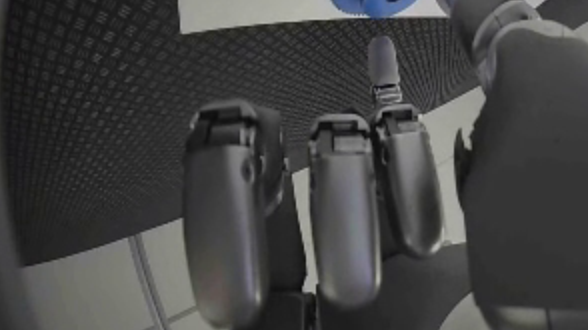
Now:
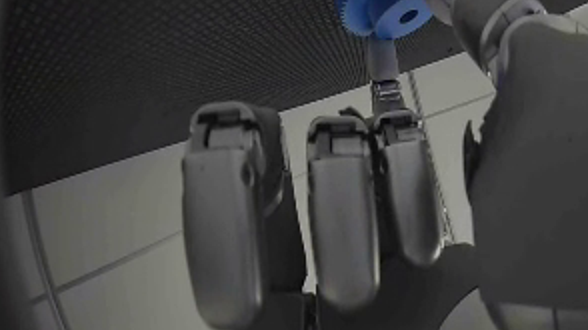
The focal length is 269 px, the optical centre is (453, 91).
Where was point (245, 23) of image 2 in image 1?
[423, 46]
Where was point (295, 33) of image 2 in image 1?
[444, 51]
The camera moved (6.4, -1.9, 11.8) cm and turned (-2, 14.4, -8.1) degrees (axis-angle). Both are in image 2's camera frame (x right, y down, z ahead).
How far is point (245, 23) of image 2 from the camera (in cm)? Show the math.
Match in image 1: (423, 46)
Lens distortion: too large to triangulate
Depth ≈ 17.8 cm
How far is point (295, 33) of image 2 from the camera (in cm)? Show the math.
Match in image 1: (444, 51)
Lens distortion: too large to triangulate
Depth ≈ 24.7 cm
